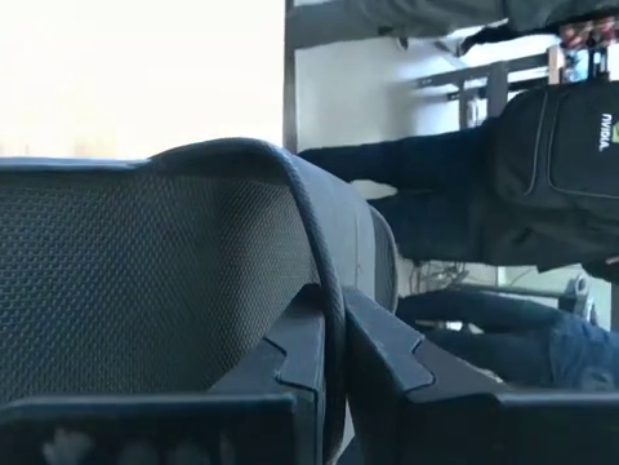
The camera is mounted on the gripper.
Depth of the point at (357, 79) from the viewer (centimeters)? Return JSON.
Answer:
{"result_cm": 221.6}
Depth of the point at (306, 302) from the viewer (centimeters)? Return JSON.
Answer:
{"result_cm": 9.3}
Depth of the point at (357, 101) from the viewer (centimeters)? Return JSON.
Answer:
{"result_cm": 222.3}
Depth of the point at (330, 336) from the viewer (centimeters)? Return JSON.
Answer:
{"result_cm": 8.8}
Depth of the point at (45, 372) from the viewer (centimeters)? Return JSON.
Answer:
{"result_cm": 12.0}
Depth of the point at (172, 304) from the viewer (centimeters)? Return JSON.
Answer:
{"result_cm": 14.6}
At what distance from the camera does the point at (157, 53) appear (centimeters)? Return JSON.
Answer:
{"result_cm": 18.1}
